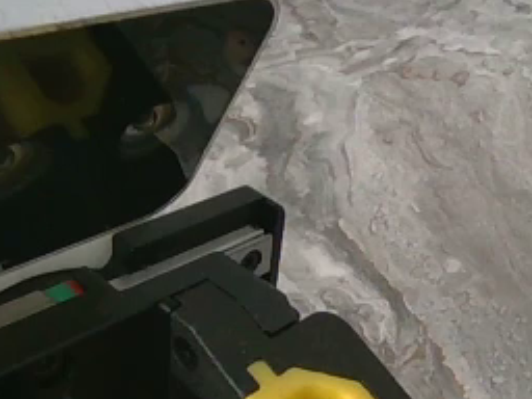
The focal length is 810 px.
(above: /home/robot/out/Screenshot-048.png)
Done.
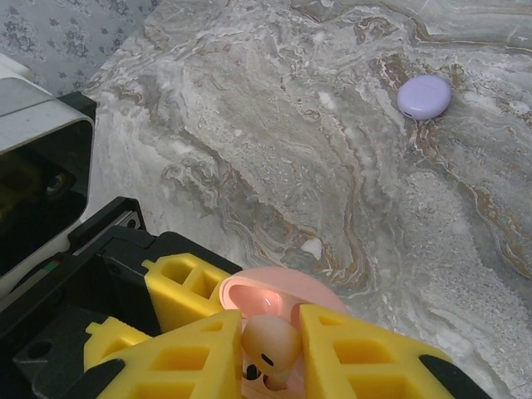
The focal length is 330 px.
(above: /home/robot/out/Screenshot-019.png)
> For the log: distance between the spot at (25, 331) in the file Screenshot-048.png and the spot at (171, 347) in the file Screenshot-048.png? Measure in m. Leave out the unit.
0.022
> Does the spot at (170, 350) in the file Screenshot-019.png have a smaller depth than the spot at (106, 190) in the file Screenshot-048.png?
yes
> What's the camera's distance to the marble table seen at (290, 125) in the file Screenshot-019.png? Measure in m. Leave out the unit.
0.384
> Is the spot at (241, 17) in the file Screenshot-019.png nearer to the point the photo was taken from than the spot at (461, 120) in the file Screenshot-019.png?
no
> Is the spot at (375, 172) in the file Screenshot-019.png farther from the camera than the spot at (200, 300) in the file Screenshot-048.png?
yes
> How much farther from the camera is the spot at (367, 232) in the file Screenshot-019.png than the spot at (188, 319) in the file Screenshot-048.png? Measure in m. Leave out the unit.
0.172
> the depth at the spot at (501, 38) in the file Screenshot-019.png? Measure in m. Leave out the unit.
0.341
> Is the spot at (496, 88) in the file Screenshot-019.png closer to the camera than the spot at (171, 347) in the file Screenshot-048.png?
no
